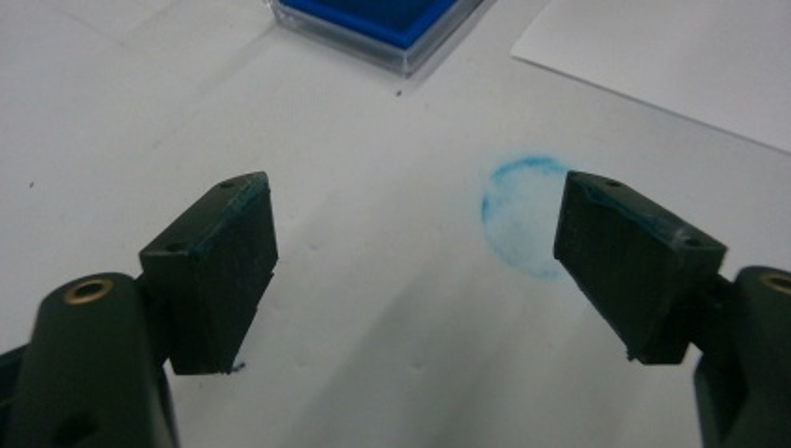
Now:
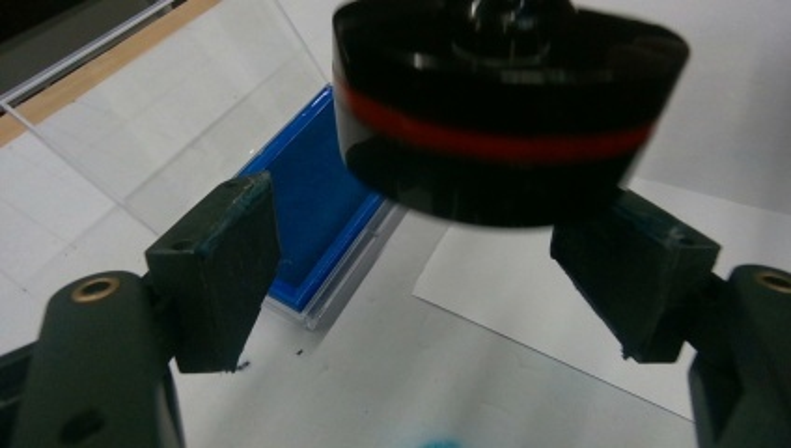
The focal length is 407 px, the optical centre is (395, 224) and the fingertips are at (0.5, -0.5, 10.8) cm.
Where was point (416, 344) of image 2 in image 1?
[515, 91]
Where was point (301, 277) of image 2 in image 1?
[404, 24]
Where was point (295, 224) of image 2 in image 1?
out of view
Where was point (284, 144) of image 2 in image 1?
out of view
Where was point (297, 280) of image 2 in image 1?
[400, 26]
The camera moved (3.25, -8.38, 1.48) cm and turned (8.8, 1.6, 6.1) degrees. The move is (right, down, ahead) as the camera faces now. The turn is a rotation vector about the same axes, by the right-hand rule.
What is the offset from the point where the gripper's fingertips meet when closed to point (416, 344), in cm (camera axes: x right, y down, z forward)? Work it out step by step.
Same point in image 1: (515, 91)
Lens distortion: small
With the camera's turn undone = (515, 91) rotated by (-8.8, -1.6, -6.1) degrees = (488, 147)
Disparity in y = 147 - 344 = -197 px
Pixels from centre = 147 - 224 = -77 px
Depth = (focal length * move down - pixels from centre * move ahead) / disparity = (407 * (-8.38) - (-77) * 1.48) / (-197) = (-3410.66 - (-113.96)) / (-197) = -3296.7 / (-197) = 16.7 cm
Right of the camera = (x - centre x) * depth / focal length = (416 - 395) * 16.7 / 407 = 0.9 cm
Down from the camera = (y - centre y) * depth / focal length = (344 - 224) * 16.7 / 407 = 4.9 cm
From the fingertips = (right, down, depth) - fingertips = (0.9, 4.9, 16.7) - (0.5, -0.5, 10.8) = (0.4, 5.4, 5.9) cm
Would closing now pinch that exact spot? no
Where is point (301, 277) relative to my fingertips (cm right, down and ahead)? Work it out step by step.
Same point in image 1: (404, 24)
Lens distortion: small
With the camera's turn undone = (404, 24) rotated by (-8.8, -1.6, -6.1) degrees = (376, 97)
Disparity in y = 97 - 277 = -180 px
Pixels from centre = 97 - 224 = -127 px
Depth = (focal length * move down - pixels from centre * move ahead) / disparity = (407 * (-8.38) - (-127) * 1.48) / (-180) = (-3410.66 - (-187.96)) / (-180) = -3222.7 / (-180) = 17.9 cm
Right of the camera = (x - centre x) * depth / focal length = (301 - 395) * 17.9 / 407 = -4.1 cm
Down from the camera = (y - centre y) * depth / focal length = (277 - 224) * 17.9 / 407 = 2.3 cm
From the fingertips = (right, down, depth) - fingertips = (-4.1, 2.3, 17.9) - (0.5, -0.5, 10.8) = (-4.6, 2.8, 7.1) cm
Would closing now pinch that exact spot? no
